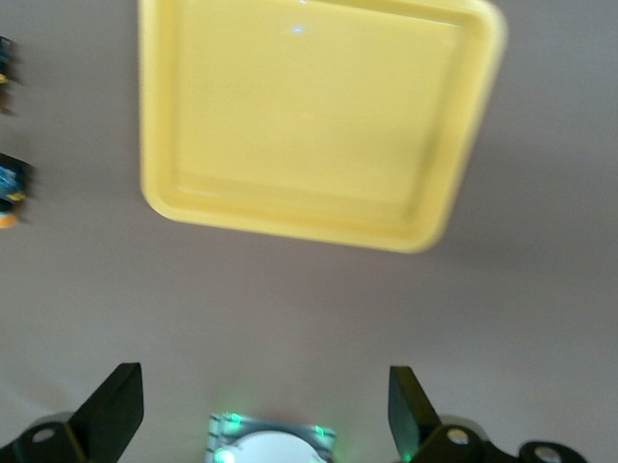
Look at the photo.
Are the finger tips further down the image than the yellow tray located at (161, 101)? yes
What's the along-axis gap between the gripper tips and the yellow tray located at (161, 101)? around 27.8 cm
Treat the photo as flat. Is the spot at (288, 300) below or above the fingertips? above
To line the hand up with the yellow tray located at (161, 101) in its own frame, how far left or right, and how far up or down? left: 12.5 cm; up: 15.1 cm
